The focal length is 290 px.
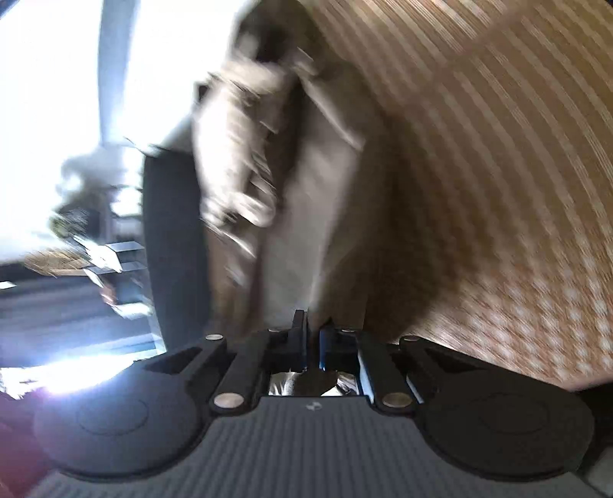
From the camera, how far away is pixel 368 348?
0.088m

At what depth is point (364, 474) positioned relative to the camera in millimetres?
39

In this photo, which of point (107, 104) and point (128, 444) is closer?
point (128, 444)

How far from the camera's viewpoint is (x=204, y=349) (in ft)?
0.273

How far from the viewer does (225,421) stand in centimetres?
5.1

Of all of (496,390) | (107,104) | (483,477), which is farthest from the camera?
(107,104)

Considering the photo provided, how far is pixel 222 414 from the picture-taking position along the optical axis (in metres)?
0.055

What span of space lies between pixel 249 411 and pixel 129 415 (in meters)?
0.028

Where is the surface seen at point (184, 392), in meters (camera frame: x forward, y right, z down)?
(0.058, -0.031, 0.030)

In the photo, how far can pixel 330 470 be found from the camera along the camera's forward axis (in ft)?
0.132

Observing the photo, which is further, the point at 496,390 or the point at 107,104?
the point at 107,104

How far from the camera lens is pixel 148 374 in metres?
0.062

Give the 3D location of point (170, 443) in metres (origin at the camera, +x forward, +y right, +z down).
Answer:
(0.042, -0.028, 0.034)

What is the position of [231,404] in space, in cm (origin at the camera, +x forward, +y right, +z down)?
(5.7, -1.9, 3.1)

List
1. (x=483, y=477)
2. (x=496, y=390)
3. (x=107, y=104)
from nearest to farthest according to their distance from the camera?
(x=483, y=477) < (x=496, y=390) < (x=107, y=104)

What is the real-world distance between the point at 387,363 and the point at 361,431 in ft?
0.100

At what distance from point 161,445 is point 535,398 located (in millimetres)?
85

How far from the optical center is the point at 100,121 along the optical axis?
0.656m

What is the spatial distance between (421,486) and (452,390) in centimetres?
2.9

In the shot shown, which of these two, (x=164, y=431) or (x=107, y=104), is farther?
(x=107, y=104)

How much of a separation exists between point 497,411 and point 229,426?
59 mm

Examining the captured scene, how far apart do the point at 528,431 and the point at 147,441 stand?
7.9 centimetres

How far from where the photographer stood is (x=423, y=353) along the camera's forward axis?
0.264ft
